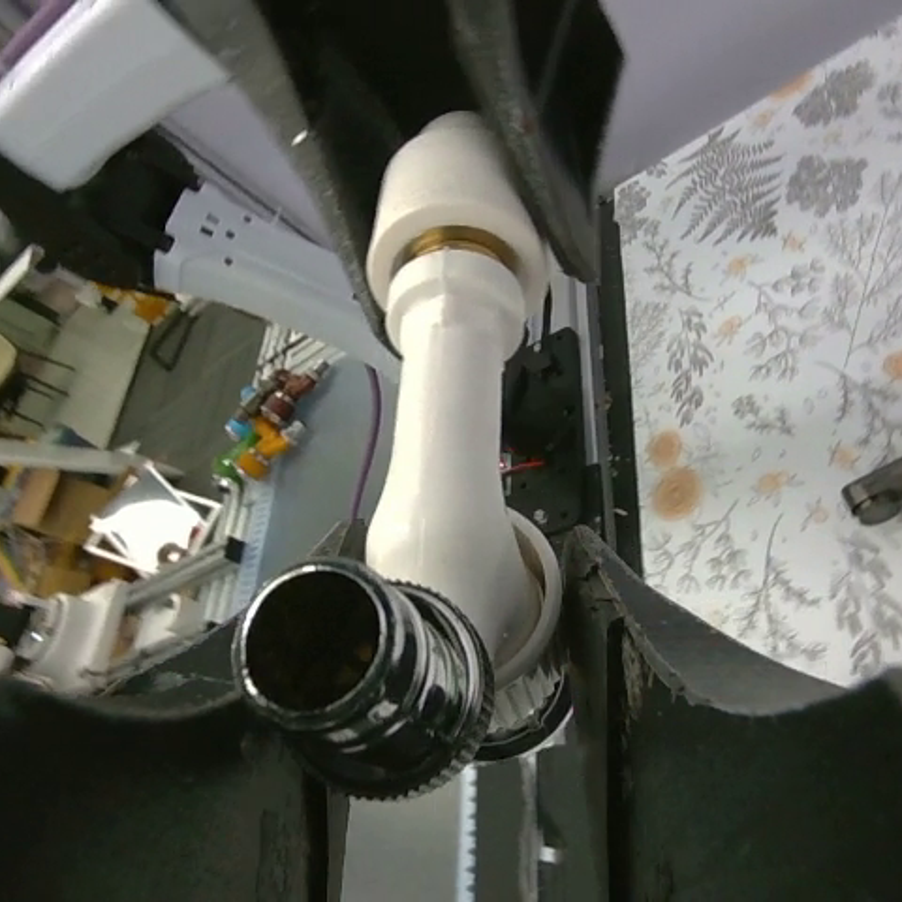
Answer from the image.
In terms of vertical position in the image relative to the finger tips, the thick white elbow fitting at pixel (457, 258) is further up.
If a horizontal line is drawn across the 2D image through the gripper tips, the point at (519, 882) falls below it.
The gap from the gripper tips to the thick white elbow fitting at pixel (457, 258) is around 2 inches.
